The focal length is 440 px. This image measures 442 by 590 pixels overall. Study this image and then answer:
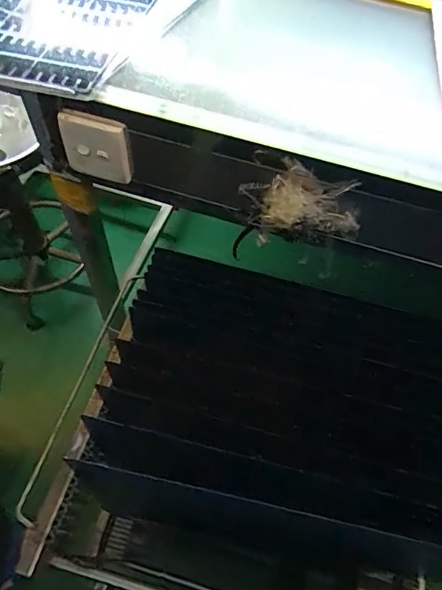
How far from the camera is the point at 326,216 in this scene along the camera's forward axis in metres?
0.543

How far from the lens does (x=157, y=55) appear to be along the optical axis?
1.193m

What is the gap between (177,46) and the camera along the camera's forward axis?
1134mm

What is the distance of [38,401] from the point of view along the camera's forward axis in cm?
132.2

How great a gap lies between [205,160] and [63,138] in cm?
20.4

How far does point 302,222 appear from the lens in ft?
1.789

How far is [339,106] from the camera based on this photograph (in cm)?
92.6

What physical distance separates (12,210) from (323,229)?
100.4cm

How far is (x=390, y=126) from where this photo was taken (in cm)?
88.6

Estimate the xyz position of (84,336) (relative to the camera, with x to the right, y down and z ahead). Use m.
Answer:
(-0.416, 0.125, 1.356)

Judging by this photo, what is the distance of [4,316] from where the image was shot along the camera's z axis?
1.341 metres

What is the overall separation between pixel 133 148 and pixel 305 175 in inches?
9.07

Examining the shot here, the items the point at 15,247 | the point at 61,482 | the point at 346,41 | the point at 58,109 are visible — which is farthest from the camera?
the point at 15,247

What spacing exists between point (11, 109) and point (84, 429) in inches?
29.31

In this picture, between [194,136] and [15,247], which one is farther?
[15,247]

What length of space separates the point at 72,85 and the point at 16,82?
7.2 centimetres

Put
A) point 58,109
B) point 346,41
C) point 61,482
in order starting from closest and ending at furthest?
point 61,482 → point 58,109 → point 346,41

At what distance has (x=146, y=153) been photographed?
1.888ft

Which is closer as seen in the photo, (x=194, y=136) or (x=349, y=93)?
(x=194, y=136)

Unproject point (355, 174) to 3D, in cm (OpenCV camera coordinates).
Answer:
(15.4, -13.7, 49.0)

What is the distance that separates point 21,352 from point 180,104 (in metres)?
1.063

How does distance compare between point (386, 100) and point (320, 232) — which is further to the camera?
point (386, 100)

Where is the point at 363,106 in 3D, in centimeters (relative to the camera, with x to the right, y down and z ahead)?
(29.4, -38.8, 87.6)
